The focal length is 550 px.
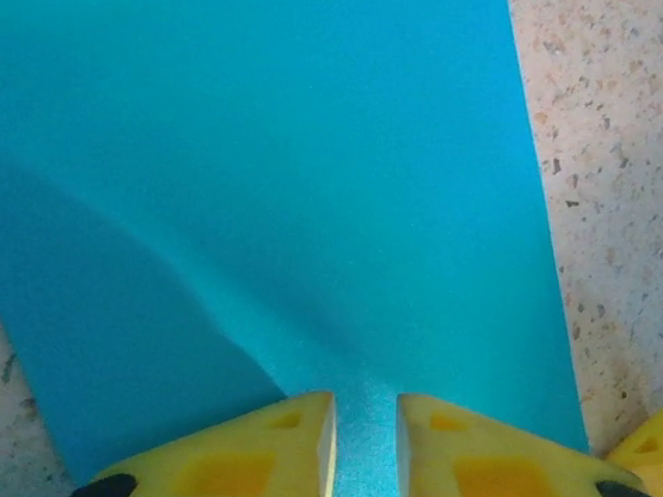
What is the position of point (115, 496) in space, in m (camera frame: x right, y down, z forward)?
(-0.024, 0.028, 0.063)

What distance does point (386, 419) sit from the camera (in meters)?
0.103

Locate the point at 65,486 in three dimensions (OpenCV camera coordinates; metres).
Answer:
(-0.037, 0.033, 0.078)

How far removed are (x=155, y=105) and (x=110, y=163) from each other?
0.033 ft

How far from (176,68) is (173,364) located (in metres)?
0.043

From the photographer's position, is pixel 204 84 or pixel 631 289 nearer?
pixel 204 84

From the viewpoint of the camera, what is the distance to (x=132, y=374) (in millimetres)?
80

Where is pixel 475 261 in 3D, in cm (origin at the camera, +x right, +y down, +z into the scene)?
(2.9, 0.3, 10.9)

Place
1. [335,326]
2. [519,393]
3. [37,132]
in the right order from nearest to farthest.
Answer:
1. [37,132]
2. [335,326]
3. [519,393]

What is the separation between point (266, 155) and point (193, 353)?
0.106 ft

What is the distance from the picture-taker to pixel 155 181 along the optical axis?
7.9cm

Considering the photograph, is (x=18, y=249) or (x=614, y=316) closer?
(x=18, y=249)

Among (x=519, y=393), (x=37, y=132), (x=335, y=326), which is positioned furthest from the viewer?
(x=519, y=393)

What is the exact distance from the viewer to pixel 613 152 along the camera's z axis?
4.95 inches

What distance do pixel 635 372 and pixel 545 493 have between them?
93 mm

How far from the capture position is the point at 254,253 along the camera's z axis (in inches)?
3.42

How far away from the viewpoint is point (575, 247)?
123 millimetres

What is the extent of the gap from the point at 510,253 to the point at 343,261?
0.040 meters

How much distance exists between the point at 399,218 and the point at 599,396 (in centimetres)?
7.6

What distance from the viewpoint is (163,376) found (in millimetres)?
82

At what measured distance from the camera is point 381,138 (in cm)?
9.5

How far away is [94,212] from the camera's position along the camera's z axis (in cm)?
7.5

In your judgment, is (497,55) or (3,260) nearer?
(3,260)
